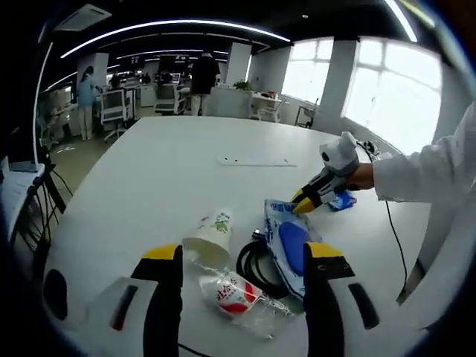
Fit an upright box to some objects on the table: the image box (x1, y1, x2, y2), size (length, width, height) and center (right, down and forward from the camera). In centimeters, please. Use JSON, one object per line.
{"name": "white paper cup", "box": [182, 209, 233, 268], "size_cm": [8.9, 6.4, 6.5], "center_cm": [-3.2, 9.7, 23.1]}

